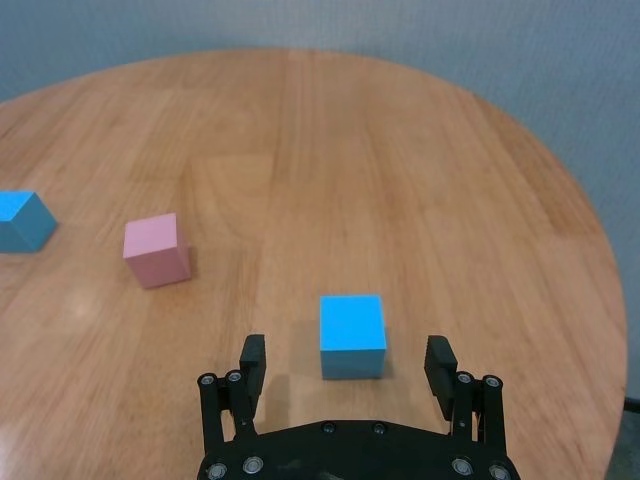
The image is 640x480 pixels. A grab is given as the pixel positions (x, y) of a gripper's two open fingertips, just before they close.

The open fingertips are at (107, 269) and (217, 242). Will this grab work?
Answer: Yes

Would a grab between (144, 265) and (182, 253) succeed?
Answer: No

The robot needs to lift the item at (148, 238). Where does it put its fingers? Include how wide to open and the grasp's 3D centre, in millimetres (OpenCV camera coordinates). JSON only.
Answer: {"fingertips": [[120, 269], [205, 250]], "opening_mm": 53, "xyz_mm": [-98, 11, 248]}

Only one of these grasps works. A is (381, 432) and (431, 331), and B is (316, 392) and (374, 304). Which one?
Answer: B

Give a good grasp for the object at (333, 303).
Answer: [[301, 347], [401, 345]]

